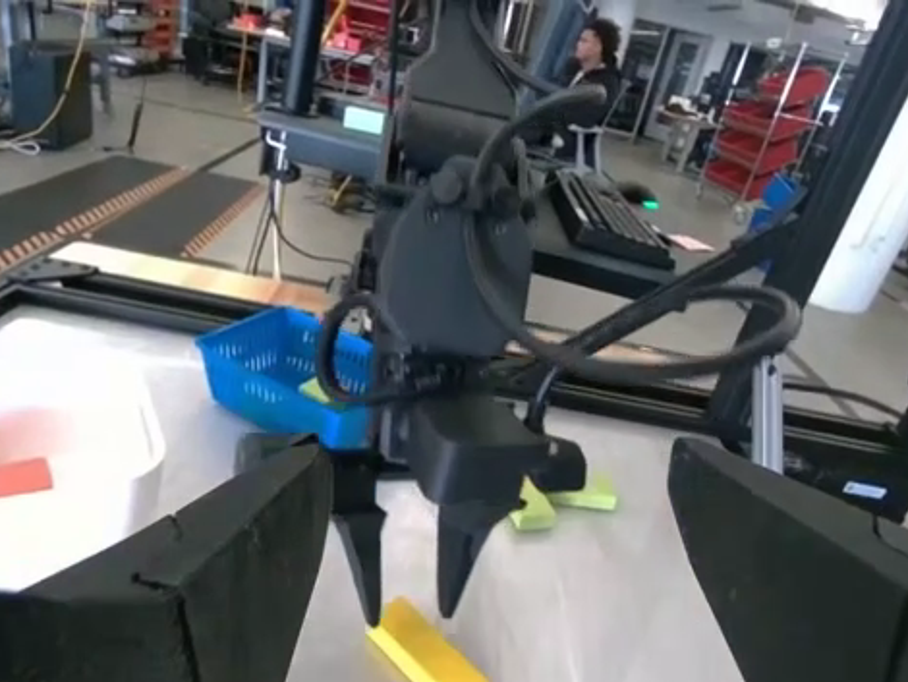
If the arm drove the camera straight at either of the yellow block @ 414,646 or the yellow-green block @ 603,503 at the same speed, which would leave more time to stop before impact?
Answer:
the yellow-green block
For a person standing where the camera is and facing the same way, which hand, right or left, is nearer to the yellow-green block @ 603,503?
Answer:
right
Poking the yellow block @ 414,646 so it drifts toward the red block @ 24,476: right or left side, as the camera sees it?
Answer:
right
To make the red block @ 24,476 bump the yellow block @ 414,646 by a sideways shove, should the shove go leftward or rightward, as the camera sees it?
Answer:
rightward
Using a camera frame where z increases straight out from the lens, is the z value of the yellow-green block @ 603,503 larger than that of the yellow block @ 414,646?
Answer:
yes
